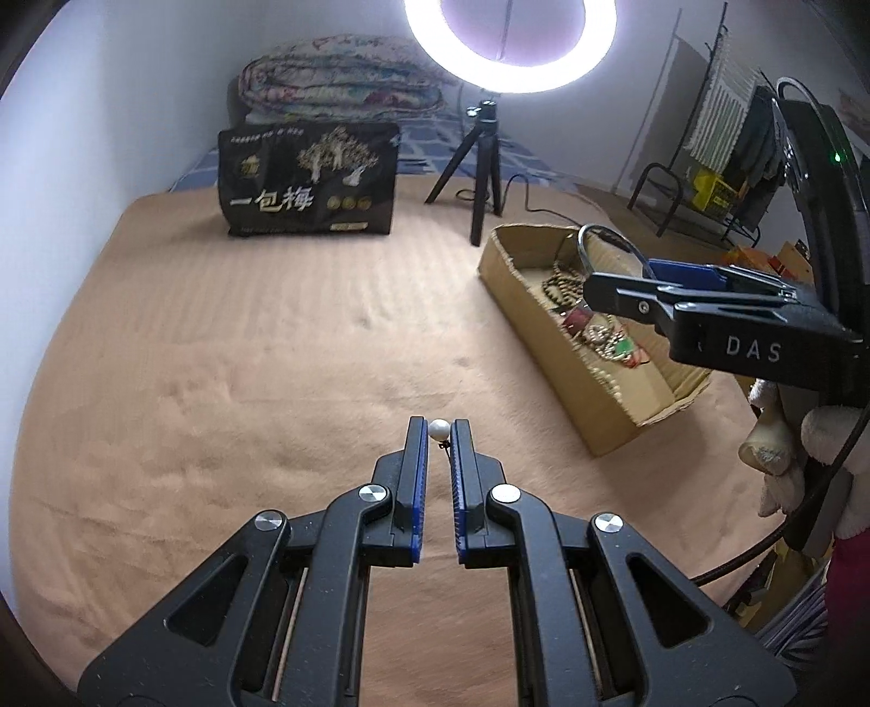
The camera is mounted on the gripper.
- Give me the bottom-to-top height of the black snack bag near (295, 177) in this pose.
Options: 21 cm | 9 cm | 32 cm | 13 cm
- 13 cm
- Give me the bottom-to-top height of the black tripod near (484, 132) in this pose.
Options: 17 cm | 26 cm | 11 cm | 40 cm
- 17 cm
